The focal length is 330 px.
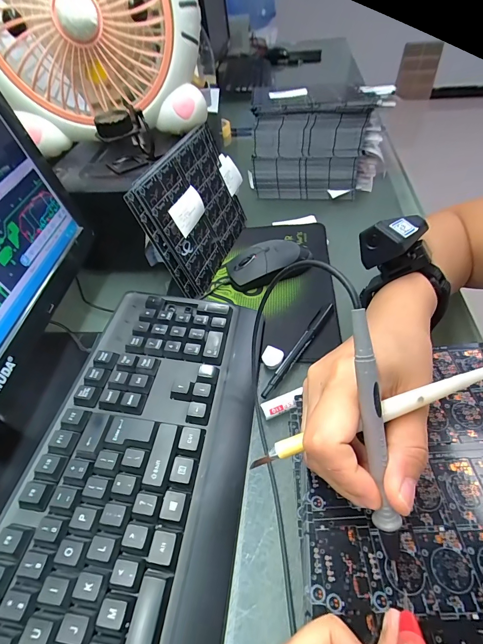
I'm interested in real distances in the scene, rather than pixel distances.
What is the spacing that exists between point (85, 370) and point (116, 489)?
112 millimetres

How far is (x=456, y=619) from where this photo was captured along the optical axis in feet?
0.526

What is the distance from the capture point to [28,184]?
313 millimetres

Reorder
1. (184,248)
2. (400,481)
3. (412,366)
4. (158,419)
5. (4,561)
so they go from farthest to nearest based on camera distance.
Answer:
(184,248) > (158,419) > (4,561) > (412,366) > (400,481)

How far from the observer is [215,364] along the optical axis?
0.314 metres

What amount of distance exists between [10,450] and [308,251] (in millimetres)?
395

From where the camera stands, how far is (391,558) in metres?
0.179

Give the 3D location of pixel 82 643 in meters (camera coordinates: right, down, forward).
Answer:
(-0.090, 0.181, 0.183)

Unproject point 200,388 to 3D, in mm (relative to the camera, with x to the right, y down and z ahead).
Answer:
(-37, 59, 289)

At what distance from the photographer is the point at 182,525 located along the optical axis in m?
0.224

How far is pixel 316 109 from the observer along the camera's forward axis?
489 millimetres

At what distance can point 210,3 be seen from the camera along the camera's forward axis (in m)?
1.012

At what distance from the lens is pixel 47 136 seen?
1.280ft

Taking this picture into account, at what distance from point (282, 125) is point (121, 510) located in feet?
1.750

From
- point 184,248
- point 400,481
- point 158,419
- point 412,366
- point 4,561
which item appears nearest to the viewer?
point 400,481

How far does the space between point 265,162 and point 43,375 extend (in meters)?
0.453

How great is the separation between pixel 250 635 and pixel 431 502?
13.9 cm

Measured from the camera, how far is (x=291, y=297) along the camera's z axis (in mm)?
399

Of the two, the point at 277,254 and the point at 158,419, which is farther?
the point at 277,254

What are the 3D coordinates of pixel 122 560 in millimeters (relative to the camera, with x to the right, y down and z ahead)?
(-76, 152, 207)

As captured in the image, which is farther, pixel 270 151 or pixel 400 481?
pixel 270 151

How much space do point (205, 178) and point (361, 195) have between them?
290 mm

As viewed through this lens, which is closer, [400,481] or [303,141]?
[400,481]
